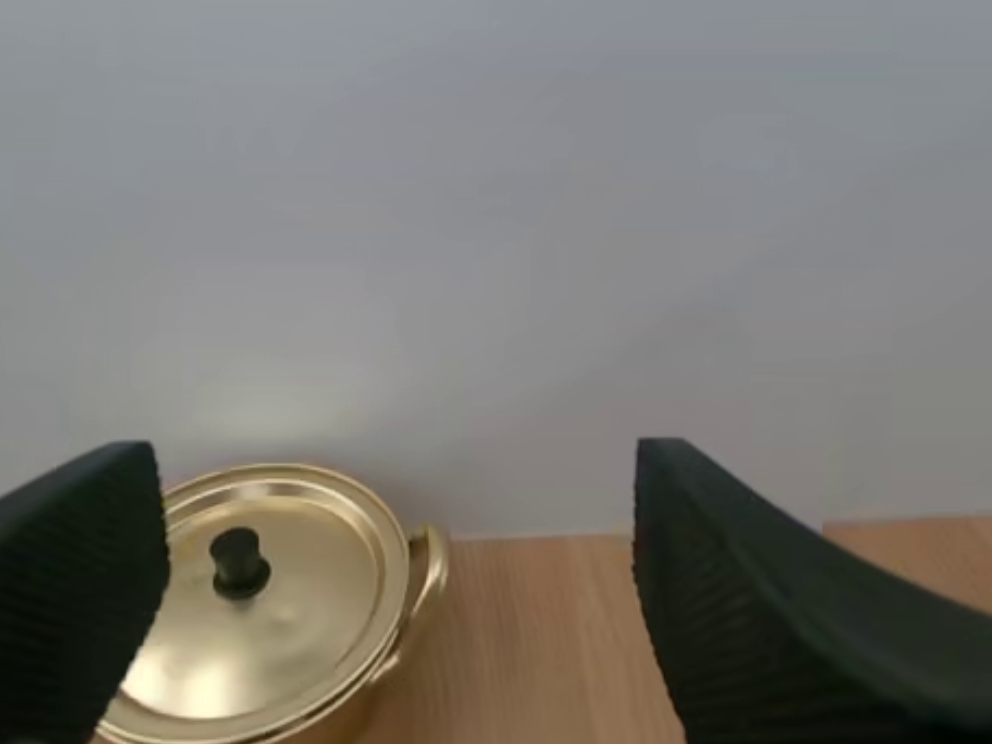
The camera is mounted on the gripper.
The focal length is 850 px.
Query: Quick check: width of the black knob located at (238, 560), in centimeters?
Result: 2.5 cm.
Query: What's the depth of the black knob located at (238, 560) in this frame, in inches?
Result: 15.8 in.
